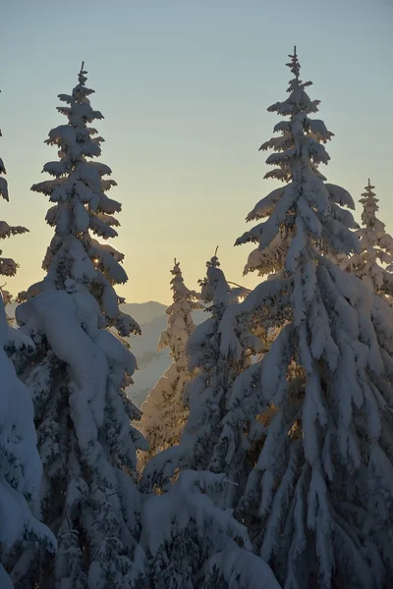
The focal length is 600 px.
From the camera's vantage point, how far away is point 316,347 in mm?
15445

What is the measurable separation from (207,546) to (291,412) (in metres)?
7.23

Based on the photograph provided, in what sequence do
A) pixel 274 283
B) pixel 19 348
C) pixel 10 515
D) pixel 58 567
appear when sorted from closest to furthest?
pixel 10 515 → pixel 19 348 → pixel 58 567 → pixel 274 283

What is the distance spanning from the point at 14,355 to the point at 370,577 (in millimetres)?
10284

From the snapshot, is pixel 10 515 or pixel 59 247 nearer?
pixel 10 515

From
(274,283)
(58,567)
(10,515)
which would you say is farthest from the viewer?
(274,283)

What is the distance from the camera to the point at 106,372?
485 inches

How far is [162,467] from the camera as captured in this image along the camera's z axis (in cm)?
1703

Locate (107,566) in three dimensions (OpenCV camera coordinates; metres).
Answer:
(-1.51, 4.64, 10.23)

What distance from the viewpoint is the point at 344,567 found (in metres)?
15.0

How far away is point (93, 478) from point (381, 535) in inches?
322

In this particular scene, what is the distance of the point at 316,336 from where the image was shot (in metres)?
15.6

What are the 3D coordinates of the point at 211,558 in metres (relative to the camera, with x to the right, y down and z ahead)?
(0.24, 4.23, 9.62)

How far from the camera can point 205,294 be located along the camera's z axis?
19.4m

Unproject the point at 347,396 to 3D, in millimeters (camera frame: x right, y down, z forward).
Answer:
(3851, 2597, 15344)

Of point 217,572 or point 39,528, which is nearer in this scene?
point 39,528

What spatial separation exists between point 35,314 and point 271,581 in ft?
22.4

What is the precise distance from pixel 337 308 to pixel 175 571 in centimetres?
851

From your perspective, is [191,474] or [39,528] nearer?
[39,528]

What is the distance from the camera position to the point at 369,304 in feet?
55.4

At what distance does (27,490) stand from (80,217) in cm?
1107

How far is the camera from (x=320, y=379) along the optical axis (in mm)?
16938

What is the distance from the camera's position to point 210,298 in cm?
1936
